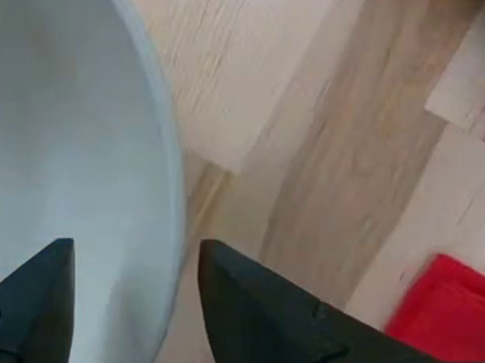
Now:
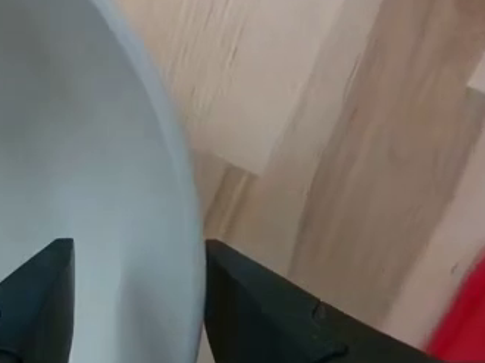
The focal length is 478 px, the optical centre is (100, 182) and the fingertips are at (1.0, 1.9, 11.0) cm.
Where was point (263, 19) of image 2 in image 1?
[248, 33]
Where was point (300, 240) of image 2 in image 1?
[268, 238]
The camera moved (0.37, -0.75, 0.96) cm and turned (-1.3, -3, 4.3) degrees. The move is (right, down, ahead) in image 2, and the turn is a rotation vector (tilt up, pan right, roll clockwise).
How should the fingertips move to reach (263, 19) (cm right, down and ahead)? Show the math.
In image 1: (248, 33)
Lens distortion: small
With the camera's turn undone = (248, 33) rotated by (1.3, 3, -4.3) degrees = (265, 6)
Shift in y = 6 - 19 = -13 px
Pixels from centre = 6 - 182 = -176 px
Depth = (focal length * move down - pixels from centre * move ahead) / shift = (478 * (-0.75) - (-176) * 0.96) / (-13) = (-358.5 - (-168.96)) / (-13) = -189.54 / (-13) = 14.6 cm
Right of the camera = (x - centre x) * depth / focal length = (263 - 100) * 14.6 / 478 = 5.0 cm
Down from the camera = (y - centre y) * depth / focal length = (19 - 182) * 14.6 / 478 = -5.0 cm
From the fingertips = (right, down, depth) - fingertips = (5.0, -5.0, 14.6) - (1.0, 1.9, 11.0) = (4.0, -6.9, 3.6) cm
Is that point where the fingertips would close? no
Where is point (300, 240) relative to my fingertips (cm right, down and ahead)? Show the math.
In image 1: (268, 238)
Lens distortion: small
With the camera's turn undone = (268, 238) rotated by (1.3, 3, -4.3) degrees = (300, 214)
Shift in y = 214 - 240 = -26 px
Pixels from centre = 214 - 182 = 32 px
Depth = (focal length * move down - pixels from centre * move ahead) / shift = (478 * (-0.75) - 32 * 0.96) / (-26) = (-358.5 - 30.72) / (-26) = -389.22 / (-26) = 15.0 cm
Right of the camera = (x - centre x) * depth / focal length = (300 - 100) * 15.0 / 478 = 6.3 cm
Down from the camera = (y - centre y) * depth / focal length = (240 - 182) * 15.0 / 478 = 1.8 cm
From the fingertips = (right, down, depth) - fingertips = (6.3, 1.8, 15.0) - (1.0, 1.9, 11.0) = (5.3, -0.1, 4.0) cm
Is that point where the fingertips would close? no
